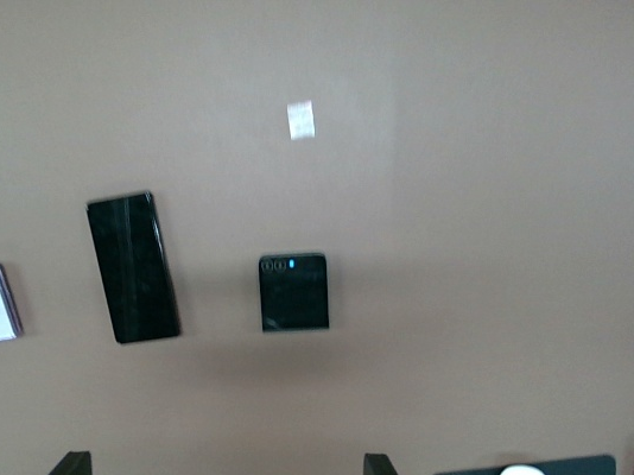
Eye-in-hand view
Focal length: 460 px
If the slab phone at x=133, y=270 were slid right in the camera's view with the gripper held still, would the two get closer?
a. yes b. no
a
Suppose I flip the picture like a mirror. Where does the slab phone at x=133, y=270 land relative to the black flip phone at x=293, y=292: left or right?
a. right b. left
a
Of the gripper's right or left sides in the wrist camera view, which one has the black flip phone at x=293, y=292?
a. right b. left
a
